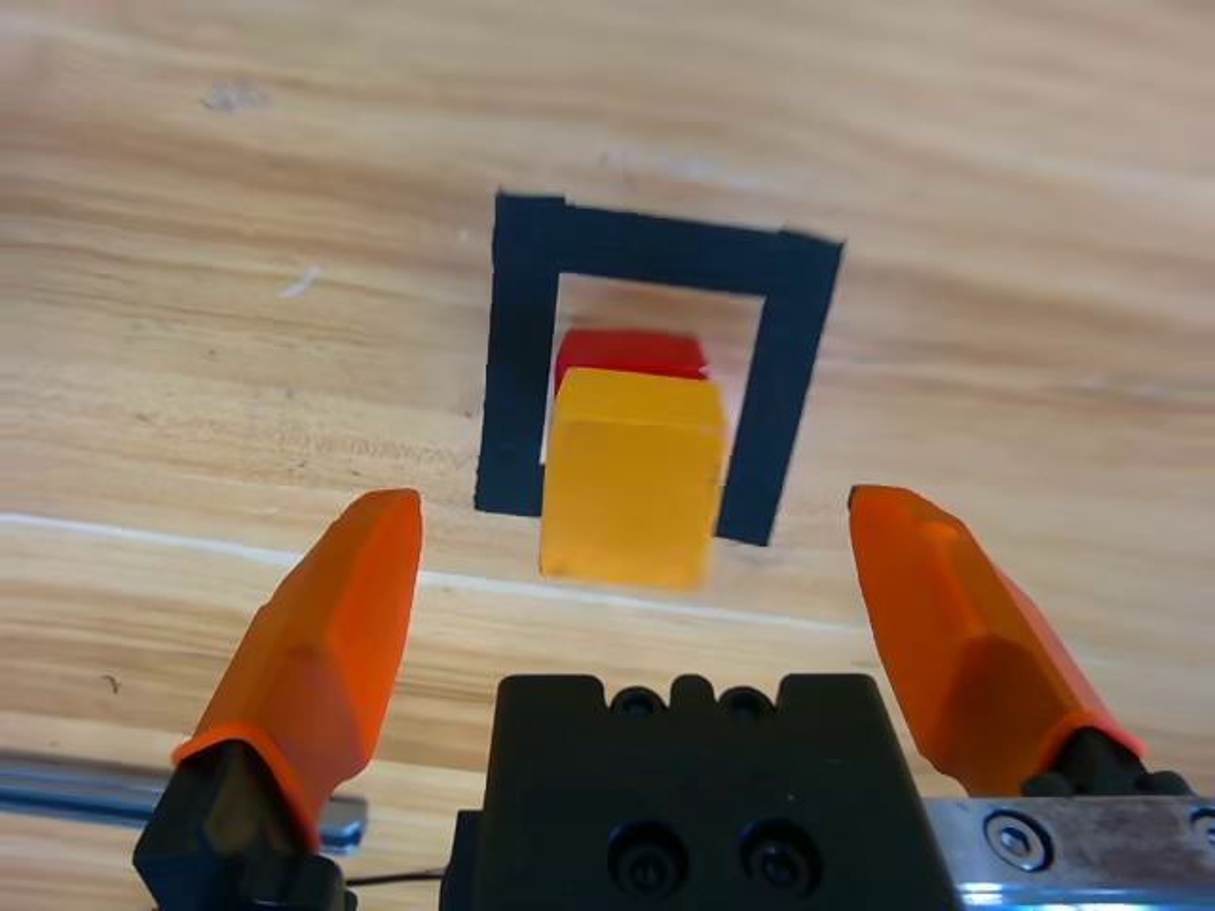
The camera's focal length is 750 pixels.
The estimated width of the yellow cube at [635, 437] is 1.5 in.
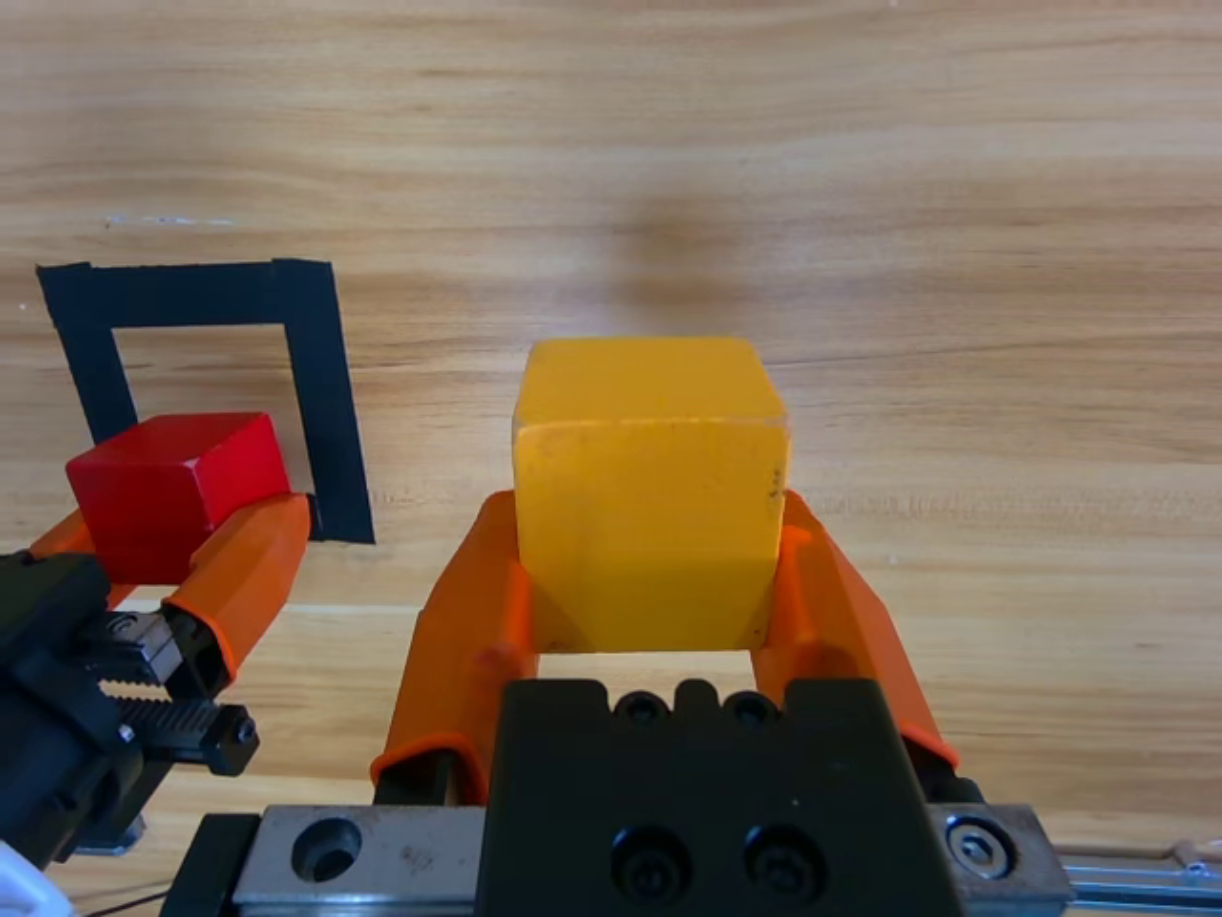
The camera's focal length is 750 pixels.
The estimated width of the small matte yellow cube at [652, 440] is 1.5 in.
